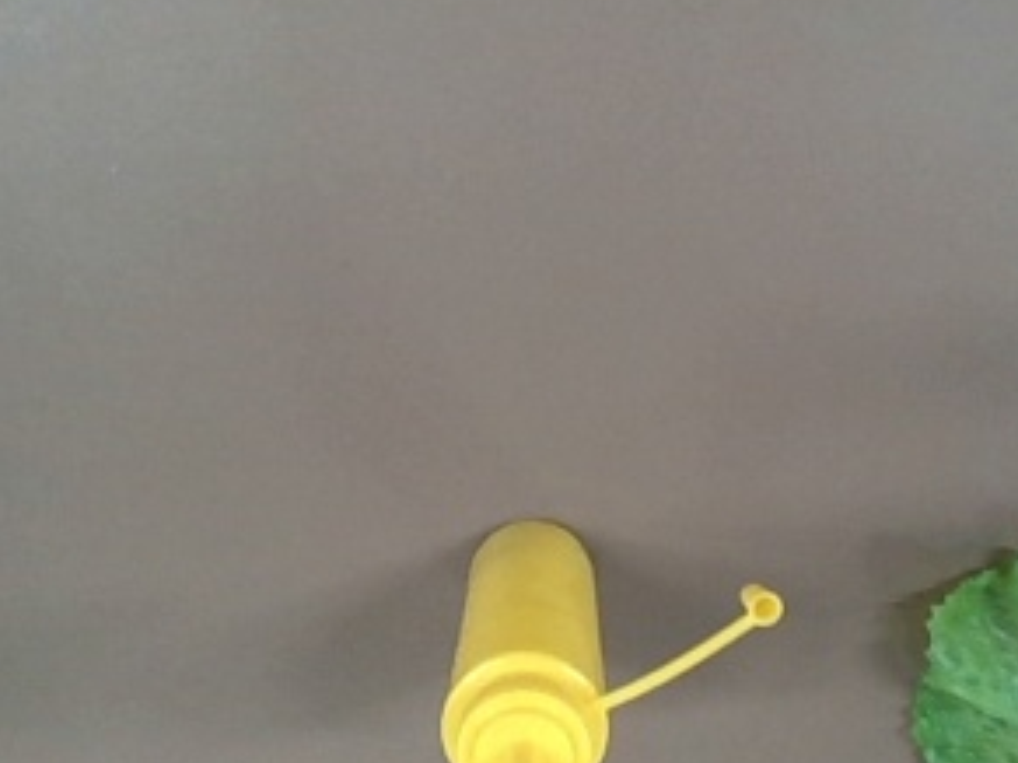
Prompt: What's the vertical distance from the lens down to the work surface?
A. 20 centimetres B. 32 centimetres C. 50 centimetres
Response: C

